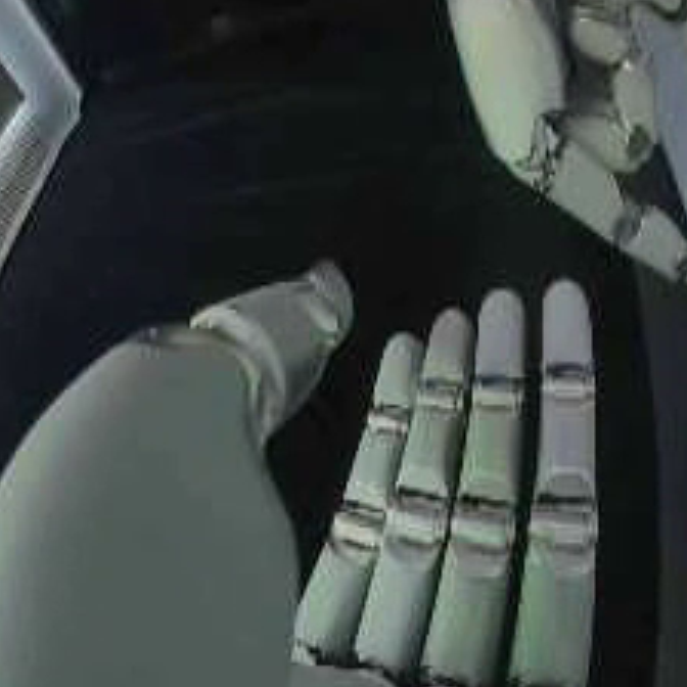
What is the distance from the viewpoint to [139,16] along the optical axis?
4.209 ft

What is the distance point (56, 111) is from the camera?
132.0cm

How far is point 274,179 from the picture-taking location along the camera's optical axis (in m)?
0.904

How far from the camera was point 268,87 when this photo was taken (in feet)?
3.616

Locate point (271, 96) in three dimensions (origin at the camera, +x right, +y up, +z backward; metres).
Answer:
(-0.179, 0.550, -1.074)

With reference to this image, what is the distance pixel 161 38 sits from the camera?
4.409 feet

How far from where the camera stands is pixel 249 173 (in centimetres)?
93.1

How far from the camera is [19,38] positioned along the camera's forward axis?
113.4 cm

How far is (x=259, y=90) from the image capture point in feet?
3.627

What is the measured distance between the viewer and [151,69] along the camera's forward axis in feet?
4.615

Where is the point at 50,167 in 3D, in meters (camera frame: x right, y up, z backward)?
(-1.037, 0.564, -1.235)
